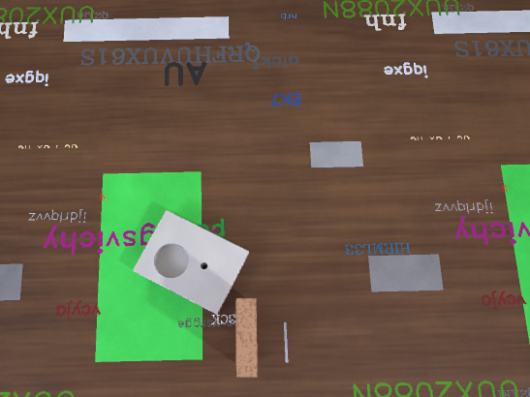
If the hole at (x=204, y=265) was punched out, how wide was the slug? ~0.6 centimetres.
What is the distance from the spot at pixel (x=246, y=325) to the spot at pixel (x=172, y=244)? ~10.5 centimetres.
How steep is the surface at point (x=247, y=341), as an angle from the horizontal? ~0°.
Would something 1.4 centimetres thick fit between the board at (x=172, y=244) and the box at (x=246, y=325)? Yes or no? No.
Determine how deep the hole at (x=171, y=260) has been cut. ~1.1 centimetres.
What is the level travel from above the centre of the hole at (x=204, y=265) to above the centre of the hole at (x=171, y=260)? ~2.6 centimetres.
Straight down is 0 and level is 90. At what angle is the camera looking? ~17°.
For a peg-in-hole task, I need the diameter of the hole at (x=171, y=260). ~2.7 centimetres.
